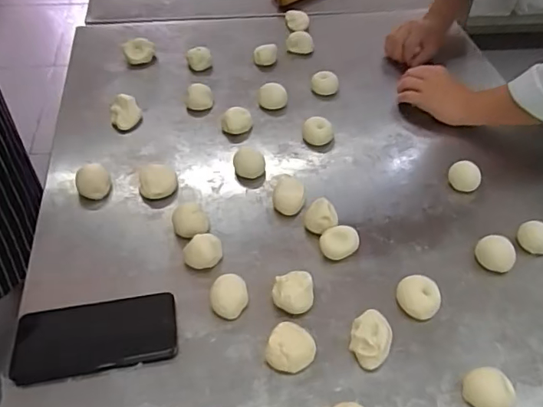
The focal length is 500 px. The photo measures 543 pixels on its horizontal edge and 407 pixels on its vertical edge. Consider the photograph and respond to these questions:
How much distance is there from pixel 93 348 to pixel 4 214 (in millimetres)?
627

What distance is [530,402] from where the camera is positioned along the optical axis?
1.676 feet

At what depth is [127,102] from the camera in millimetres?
803

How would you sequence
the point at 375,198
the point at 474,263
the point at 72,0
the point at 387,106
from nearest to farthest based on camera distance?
1. the point at 474,263
2. the point at 375,198
3. the point at 387,106
4. the point at 72,0

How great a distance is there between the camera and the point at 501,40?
214.2cm

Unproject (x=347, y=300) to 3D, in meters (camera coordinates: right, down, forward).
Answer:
(0.093, 0.117, 0.599)

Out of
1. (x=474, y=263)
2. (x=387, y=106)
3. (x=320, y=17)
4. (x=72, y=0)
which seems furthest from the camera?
(x=72, y=0)

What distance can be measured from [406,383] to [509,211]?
31.9 centimetres

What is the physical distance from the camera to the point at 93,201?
686 mm

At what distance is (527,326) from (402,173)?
10.82 inches

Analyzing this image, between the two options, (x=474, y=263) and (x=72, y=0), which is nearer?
(x=474, y=263)

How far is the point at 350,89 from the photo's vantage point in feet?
2.778

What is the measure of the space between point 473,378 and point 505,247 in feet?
0.581

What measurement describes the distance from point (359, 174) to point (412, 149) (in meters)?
0.105

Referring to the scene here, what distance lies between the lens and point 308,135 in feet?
2.544

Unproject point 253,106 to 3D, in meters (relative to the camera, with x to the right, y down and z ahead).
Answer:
(-0.029, -0.164, 0.844)

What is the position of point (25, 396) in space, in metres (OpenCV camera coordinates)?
(-0.250, 0.197, 0.526)

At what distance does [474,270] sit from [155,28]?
0.750 metres

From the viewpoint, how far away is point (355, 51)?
1126mm

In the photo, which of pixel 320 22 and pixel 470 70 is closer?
pixel 470 70

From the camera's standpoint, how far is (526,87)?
70.1 centimetres

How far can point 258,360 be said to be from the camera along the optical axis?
0.541 metres
